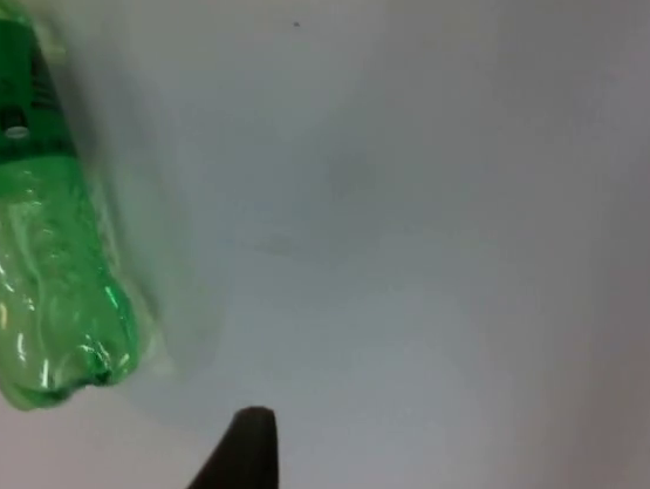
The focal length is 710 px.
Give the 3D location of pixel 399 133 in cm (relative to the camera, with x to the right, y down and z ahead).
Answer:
(3.4, -5.0, 32.2)

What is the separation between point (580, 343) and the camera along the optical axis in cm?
31.3

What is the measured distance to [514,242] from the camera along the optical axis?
1.038ft

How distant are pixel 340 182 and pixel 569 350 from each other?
0.12m

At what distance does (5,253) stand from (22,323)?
3.0 centimetres

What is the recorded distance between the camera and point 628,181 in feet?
1.02

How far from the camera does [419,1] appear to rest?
32.1cm

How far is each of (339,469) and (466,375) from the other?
0.07 metres

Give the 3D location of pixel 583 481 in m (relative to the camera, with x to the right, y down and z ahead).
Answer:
(0.112, 0.103, 0.314)

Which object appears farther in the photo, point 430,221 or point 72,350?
point 430,221

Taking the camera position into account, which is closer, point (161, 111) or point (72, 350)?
point (72, 350)

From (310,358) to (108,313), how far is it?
3.64 inches

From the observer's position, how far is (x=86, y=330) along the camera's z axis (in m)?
0.29

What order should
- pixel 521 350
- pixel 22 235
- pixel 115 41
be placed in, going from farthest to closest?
1. pixel 115 41
2. pixel 521 350
3. pixel 22 235

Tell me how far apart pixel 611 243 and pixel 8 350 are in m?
0.26

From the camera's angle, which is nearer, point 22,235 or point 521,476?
point 22,235

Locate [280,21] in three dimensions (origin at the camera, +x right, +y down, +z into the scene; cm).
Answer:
(-2.0, -10.1, 32.8)

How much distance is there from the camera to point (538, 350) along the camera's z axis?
1.035 feet

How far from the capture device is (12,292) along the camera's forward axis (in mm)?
296

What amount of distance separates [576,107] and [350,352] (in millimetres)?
145

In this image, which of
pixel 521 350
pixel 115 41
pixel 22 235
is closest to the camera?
pixel 22 235

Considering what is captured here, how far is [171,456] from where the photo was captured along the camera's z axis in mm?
337

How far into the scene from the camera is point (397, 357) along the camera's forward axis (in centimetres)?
32.3
